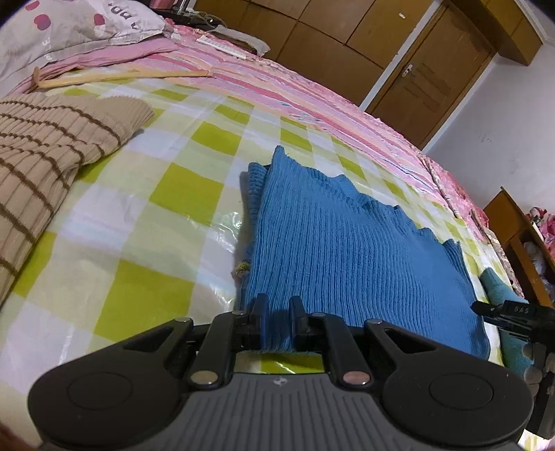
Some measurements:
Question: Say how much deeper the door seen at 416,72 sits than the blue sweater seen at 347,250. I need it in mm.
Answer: Just about 1844 millimetres.

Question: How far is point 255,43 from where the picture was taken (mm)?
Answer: Around 1073 millimetres.

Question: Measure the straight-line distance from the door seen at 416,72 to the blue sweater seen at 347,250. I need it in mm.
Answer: Roughly 2956 millimetres.

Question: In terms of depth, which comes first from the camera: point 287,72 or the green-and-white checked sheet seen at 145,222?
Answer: It's the green-and-white checked sheet seen at 145,222.

